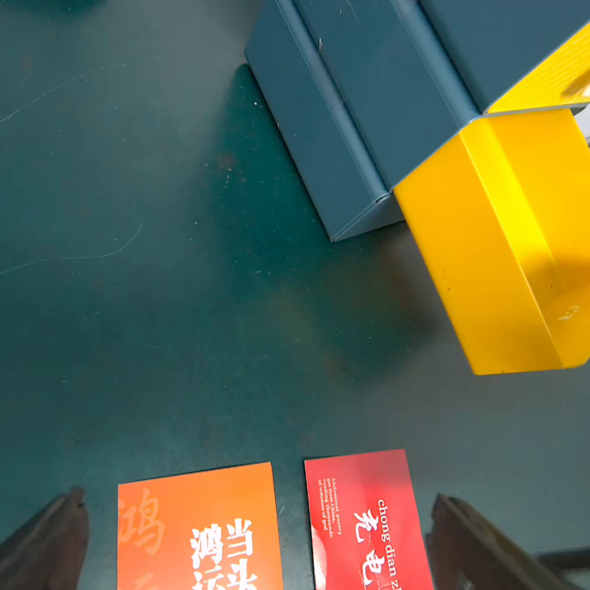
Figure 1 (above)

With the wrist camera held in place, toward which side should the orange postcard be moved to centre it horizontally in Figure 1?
Right
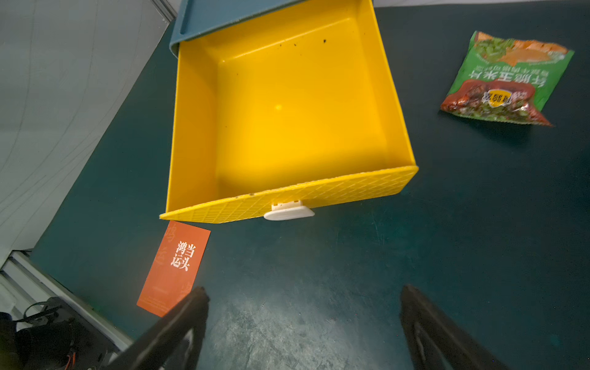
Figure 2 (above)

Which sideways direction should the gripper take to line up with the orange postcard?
Left
